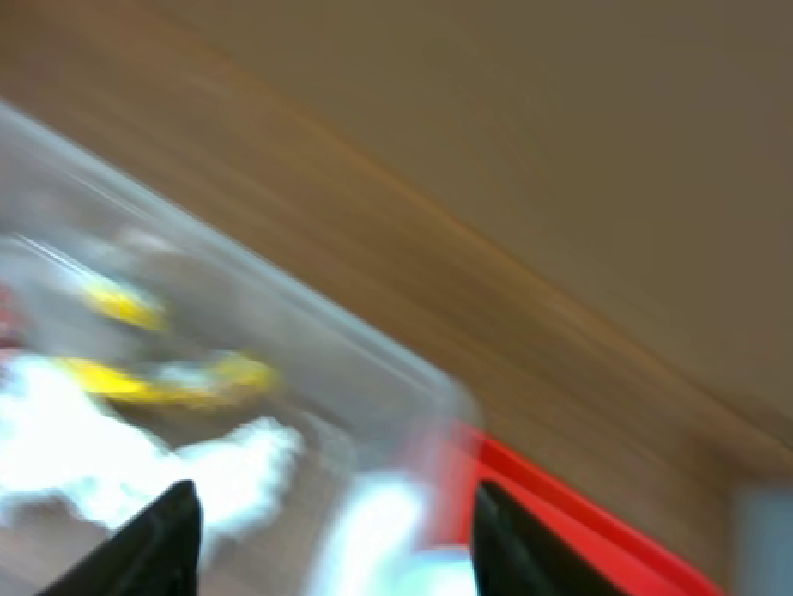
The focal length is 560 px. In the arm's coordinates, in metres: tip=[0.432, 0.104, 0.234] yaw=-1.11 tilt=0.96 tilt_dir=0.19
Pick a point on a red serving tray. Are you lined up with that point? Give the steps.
Red serving tray: pixel (639, 565)
Spot straight below the gripper: (177, 557)
Gap right in the picture ≈ 0.334 m
Gap up in the picture ≈ 0.001 m
Picture right, in the arm's axes = (cos(yaw), sin(yaw)) = (cos(-1.11), sin(-1.11)) = (0.445, -0.896)
Picture up, in the arm's axes = (-sin(yaw), cos(yaw)) = (0.896, 0.445)
Move = gap right × picture right + gap up × picture up = 0.334 × (0.445, -0.896) + 0.001 × (0.896, 0.445) = (0.150, -0.299) m
New position = tip + move = (0.432, 0.104) + (0.150, -0.299) = (0.582, -0.195) m
Distance to move = √(0.150² + (-0.299)²) = 0.335 m
Lined up (within 0.02 m)? 0.335 ≥ 0.02, so no
